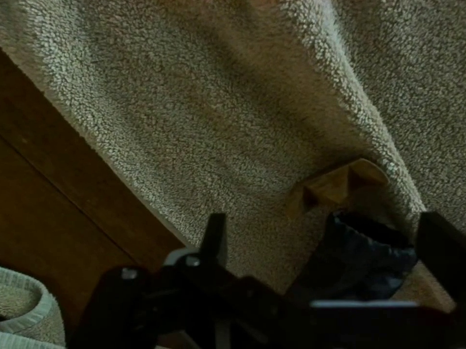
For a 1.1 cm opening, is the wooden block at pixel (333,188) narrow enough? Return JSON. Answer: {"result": false}
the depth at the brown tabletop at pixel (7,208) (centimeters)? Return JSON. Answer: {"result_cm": 29.1}
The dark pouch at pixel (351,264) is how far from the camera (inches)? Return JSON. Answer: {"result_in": 9.6}
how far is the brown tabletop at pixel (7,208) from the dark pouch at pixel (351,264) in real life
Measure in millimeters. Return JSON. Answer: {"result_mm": 274}
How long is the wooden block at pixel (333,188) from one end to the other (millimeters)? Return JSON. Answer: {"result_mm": 74}
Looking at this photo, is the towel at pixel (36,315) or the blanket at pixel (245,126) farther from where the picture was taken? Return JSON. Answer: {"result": "towel"}
